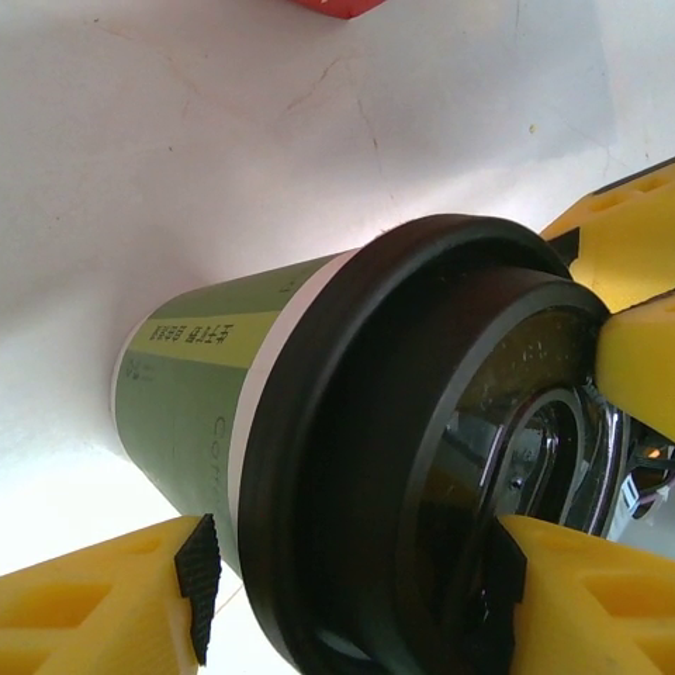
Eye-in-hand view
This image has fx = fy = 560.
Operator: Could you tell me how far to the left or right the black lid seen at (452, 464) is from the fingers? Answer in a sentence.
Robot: The lateral move that lines the hand up with the black lid seen at (452, 464) is 0.014 metres right.
